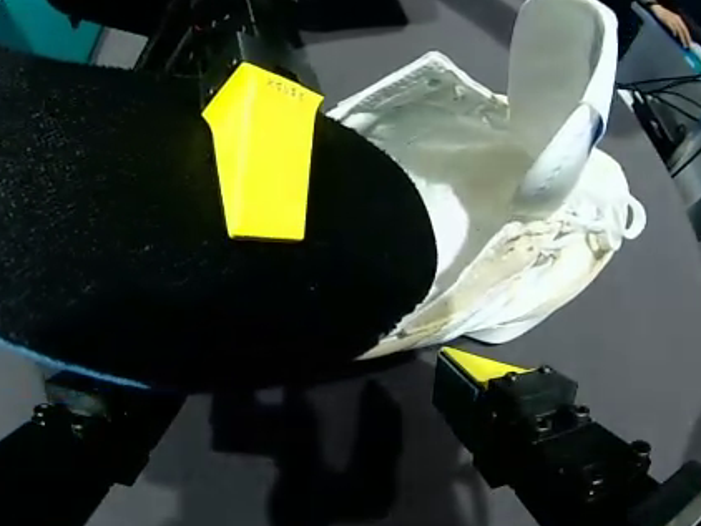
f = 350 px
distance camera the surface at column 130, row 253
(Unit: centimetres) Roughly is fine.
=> 5cm
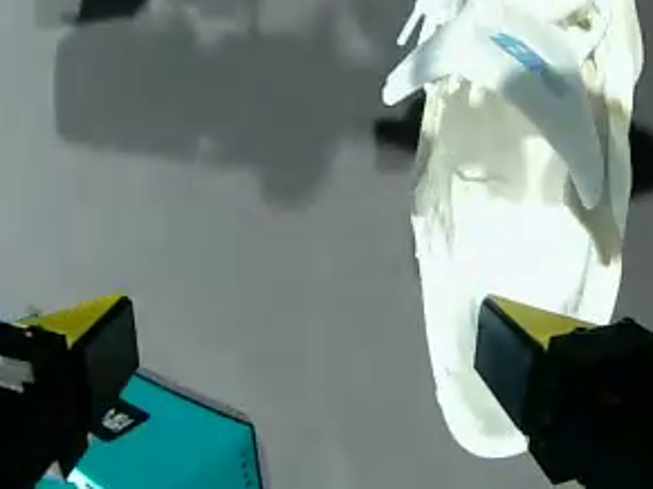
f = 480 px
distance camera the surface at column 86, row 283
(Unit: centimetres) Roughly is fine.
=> 46cm
